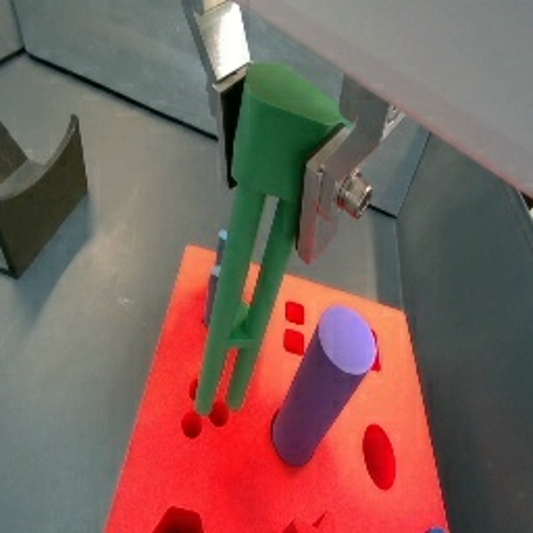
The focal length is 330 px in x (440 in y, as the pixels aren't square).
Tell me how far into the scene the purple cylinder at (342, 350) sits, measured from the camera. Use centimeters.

16.7 cm

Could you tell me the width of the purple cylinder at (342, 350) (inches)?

1.2 in

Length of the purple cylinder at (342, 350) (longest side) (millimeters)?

98 mm

